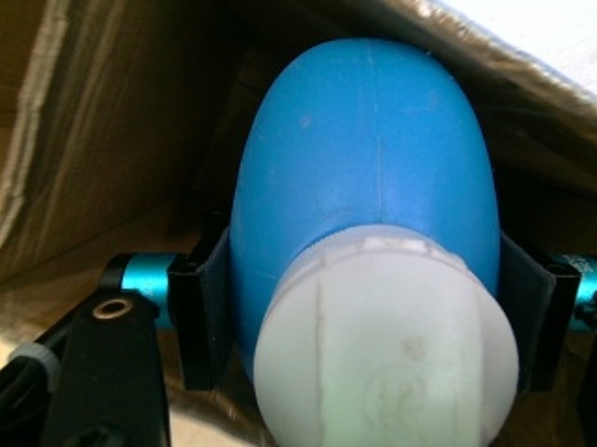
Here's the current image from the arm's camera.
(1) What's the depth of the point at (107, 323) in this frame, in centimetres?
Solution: Approx. 6.7 centimetres.
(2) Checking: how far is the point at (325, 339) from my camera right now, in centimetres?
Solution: Approx. 5.6 centimetres.
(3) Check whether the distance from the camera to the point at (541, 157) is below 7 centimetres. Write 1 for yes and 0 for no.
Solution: 0
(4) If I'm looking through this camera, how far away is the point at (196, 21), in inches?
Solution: Approx. 5.6 inches.
